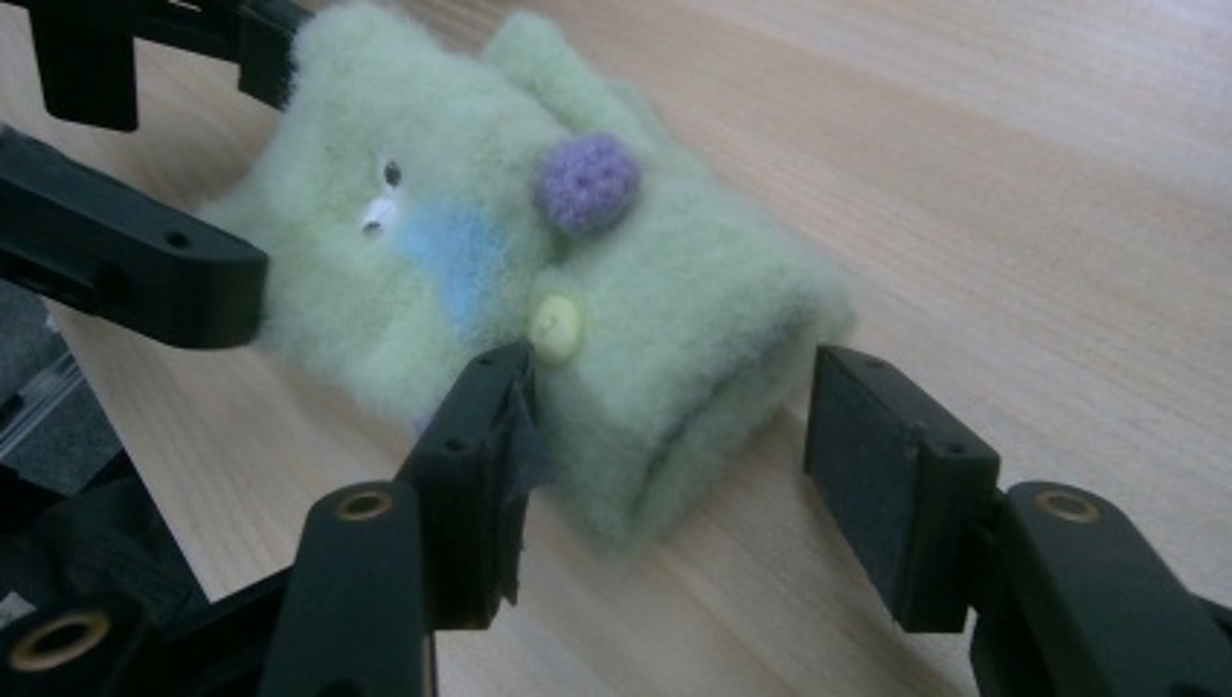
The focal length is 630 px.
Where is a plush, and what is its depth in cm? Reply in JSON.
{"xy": [477, 204], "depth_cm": 10.5}
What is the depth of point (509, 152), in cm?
10.1
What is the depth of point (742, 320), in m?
0.095
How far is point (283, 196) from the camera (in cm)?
11.8
